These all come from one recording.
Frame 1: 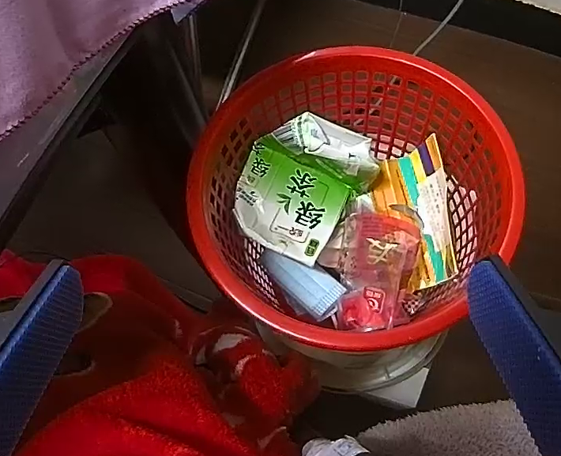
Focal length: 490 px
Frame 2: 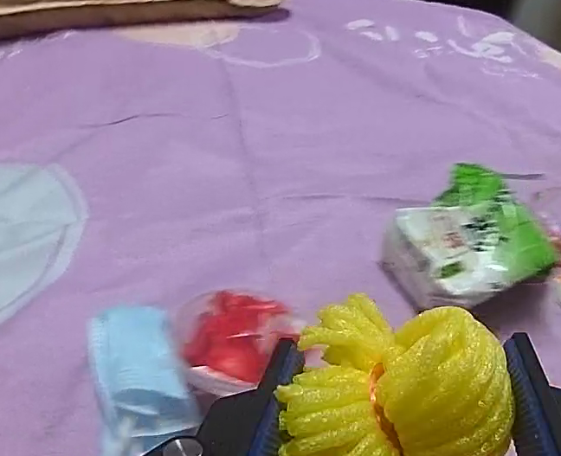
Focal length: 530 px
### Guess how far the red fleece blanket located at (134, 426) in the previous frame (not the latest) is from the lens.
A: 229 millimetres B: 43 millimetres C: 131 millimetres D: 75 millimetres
A

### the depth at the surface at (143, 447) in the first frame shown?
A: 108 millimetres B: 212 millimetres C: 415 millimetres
B

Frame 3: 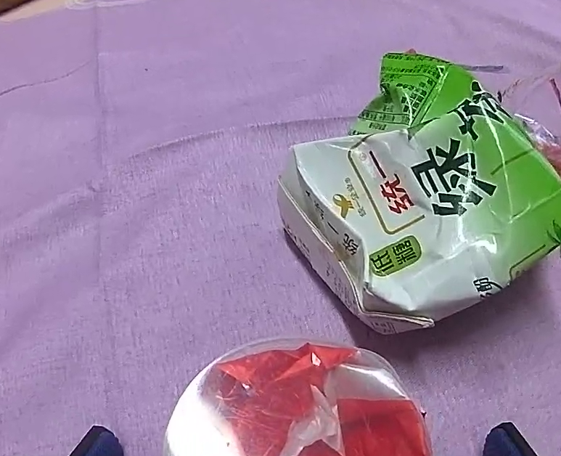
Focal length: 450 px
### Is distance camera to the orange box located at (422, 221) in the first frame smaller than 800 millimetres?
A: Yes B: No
A

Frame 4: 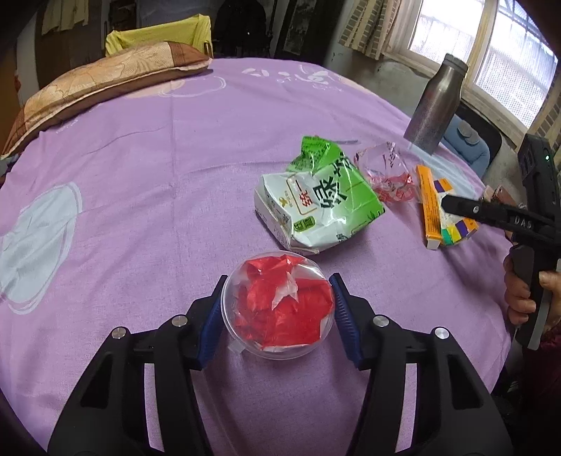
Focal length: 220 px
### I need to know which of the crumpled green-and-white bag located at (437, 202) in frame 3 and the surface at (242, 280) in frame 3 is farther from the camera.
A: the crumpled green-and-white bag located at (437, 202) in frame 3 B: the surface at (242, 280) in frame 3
B

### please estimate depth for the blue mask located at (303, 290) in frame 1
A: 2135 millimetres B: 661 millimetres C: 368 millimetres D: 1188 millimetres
C

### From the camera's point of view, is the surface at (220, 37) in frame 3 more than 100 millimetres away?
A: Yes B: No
A

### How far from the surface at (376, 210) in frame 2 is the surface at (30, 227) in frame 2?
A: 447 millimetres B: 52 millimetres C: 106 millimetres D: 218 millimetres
D

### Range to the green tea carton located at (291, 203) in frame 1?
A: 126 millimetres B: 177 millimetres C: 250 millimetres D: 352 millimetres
D

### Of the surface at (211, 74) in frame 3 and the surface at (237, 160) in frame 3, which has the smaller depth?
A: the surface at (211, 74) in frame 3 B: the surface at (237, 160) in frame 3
B

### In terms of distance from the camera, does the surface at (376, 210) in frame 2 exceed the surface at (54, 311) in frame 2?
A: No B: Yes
B

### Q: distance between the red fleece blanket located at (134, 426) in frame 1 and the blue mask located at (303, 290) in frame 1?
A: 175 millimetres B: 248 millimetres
A

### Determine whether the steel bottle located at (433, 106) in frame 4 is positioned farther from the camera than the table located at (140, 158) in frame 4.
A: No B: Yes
B

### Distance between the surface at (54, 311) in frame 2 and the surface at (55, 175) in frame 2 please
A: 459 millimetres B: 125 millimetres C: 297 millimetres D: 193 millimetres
B

